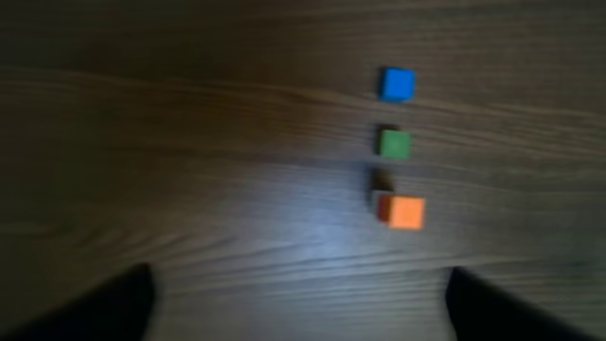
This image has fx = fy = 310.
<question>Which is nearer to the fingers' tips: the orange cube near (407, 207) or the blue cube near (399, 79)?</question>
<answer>the orange cube</answer>
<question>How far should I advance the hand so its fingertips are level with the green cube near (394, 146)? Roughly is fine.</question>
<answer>22 cm</answer>
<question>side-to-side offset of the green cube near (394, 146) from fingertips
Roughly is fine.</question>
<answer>right: 8 cm</answer>
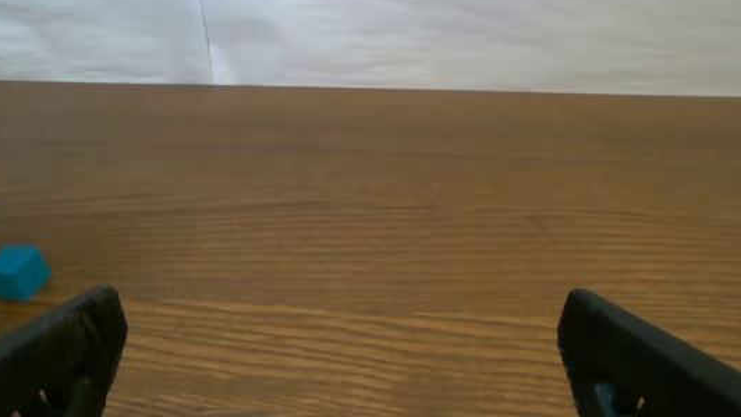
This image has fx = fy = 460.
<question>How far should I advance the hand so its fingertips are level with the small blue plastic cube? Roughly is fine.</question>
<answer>16 cm</answer>
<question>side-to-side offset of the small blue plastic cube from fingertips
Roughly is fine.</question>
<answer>left: 23 cm</answer>
